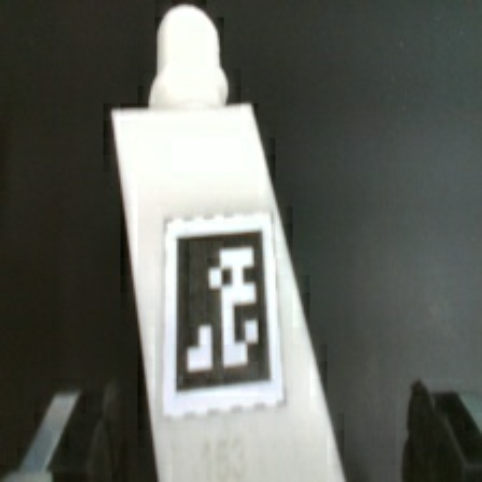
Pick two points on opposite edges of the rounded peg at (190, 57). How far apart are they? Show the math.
Actual size ≈ 1.9 cm
Endpoints: (158, 57), (218, 57)
Size in the image = 218 − 158 = 60 px
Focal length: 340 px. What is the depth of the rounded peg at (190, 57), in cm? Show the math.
Distance from the camera = focal length × actual size / size in the image = 340 × 1.9 / 60 = 10.8 cm
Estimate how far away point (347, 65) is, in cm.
14.2
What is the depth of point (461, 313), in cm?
11.7
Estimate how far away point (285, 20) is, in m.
0.146
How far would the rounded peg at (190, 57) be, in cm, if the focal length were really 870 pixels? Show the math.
Distance from the camera = focal length × actual size / size in the image = 870 × 1.9 / 60 = 27.6 cm
